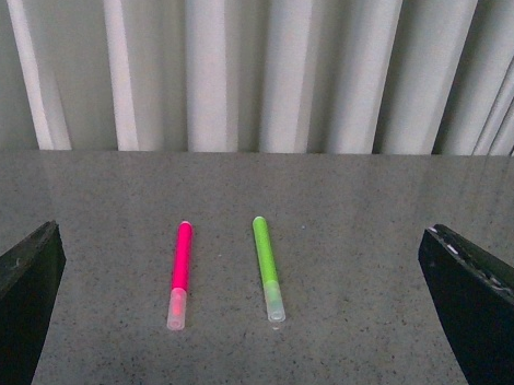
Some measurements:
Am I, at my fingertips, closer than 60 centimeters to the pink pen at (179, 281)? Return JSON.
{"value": true}
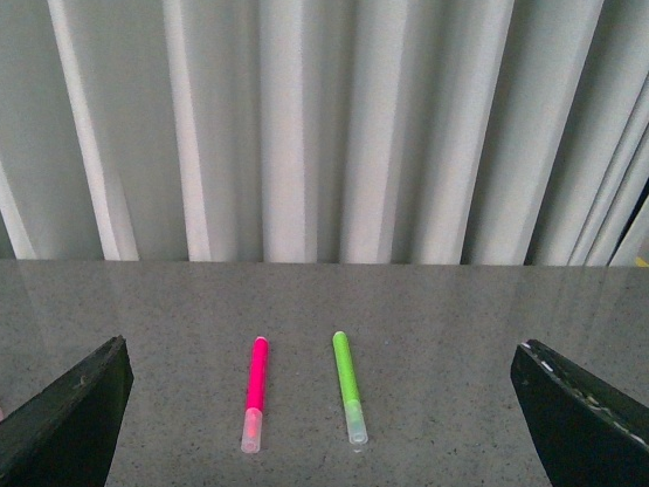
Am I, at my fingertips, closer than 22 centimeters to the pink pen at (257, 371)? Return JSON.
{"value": false}
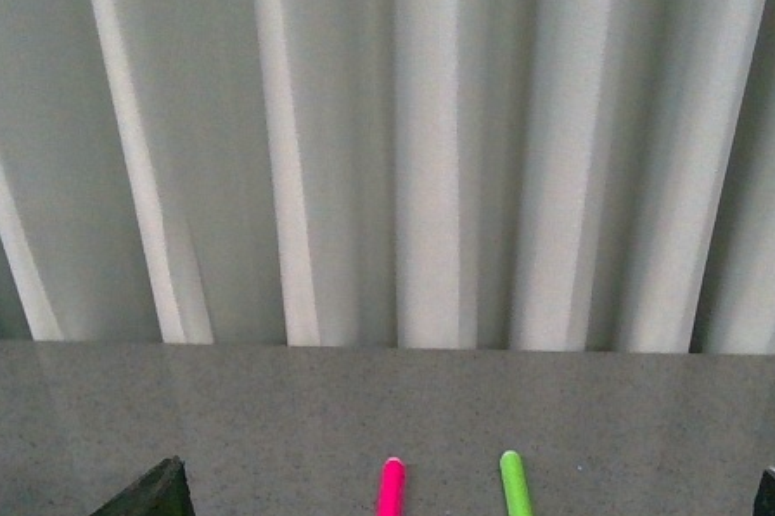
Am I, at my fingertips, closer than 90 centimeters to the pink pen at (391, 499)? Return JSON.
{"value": true}
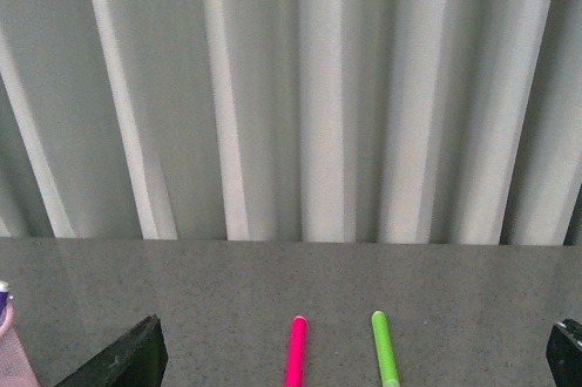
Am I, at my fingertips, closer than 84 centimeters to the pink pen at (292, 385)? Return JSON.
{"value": true}
